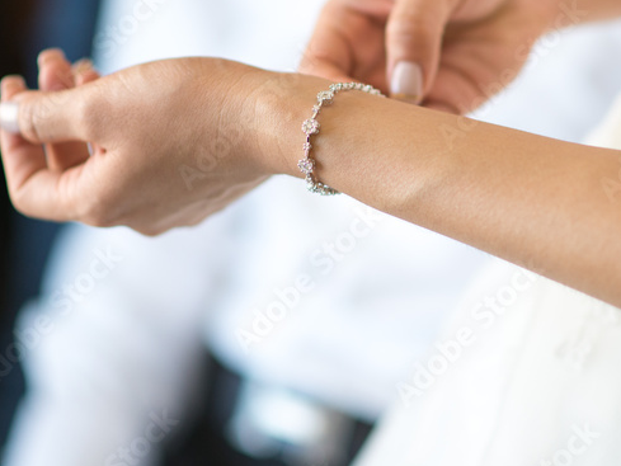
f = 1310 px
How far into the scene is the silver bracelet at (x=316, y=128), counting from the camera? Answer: Somewhere near 52.9 centimetres.
